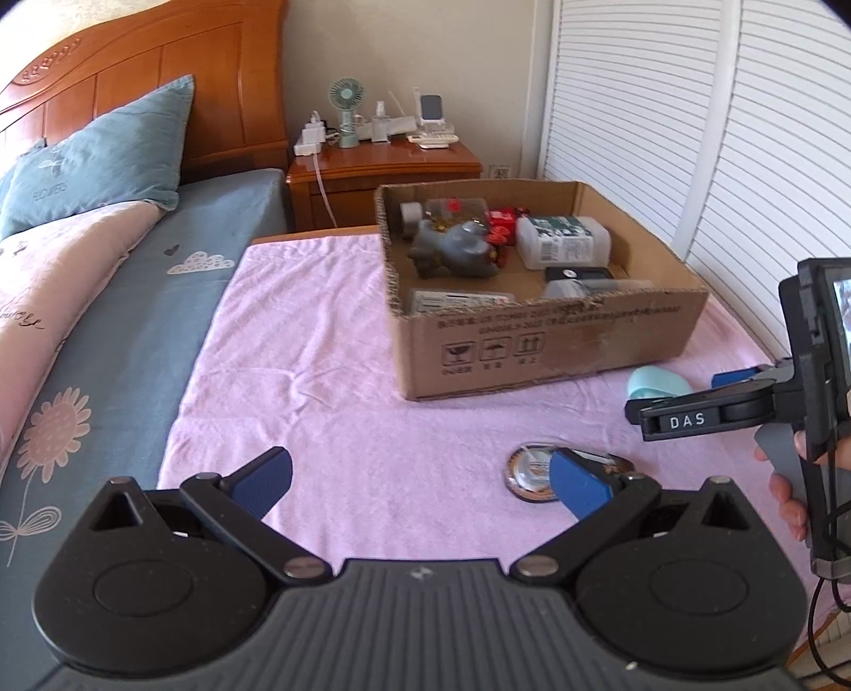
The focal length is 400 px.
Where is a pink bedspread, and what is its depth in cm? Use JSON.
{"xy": [293, 368], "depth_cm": 29.6}
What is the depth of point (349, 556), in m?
0.19
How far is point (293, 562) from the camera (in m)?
0.06
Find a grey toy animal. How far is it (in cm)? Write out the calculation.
Location: (453, 253)
Endpoints: (453, 226), (453, 275)
Size in the image = 275 - 226 = 49 px
Physical size ≈ 4.3 cm
Depth = focal length × physical size / size in the image = 400 × 4.3 / 49 = 35.1 cm
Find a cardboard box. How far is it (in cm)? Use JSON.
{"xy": [527, 342], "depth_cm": 24.9}
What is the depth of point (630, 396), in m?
0.27
